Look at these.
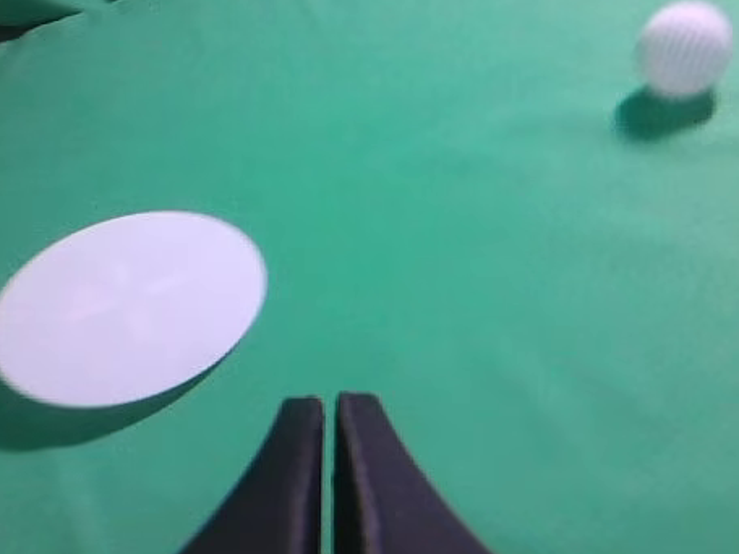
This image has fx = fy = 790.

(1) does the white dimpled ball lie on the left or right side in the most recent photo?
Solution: right
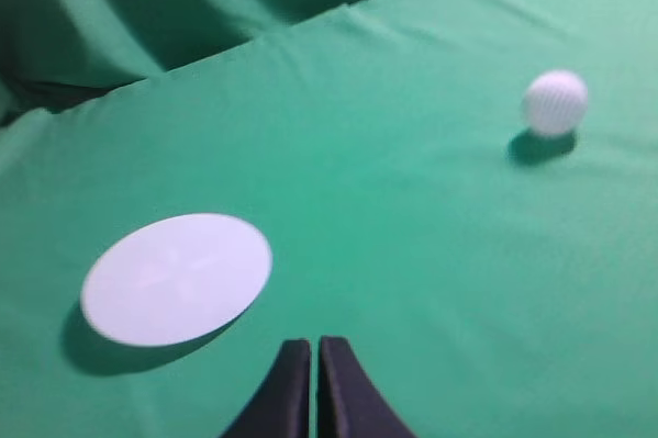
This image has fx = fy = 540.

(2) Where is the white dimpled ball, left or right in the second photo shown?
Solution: right
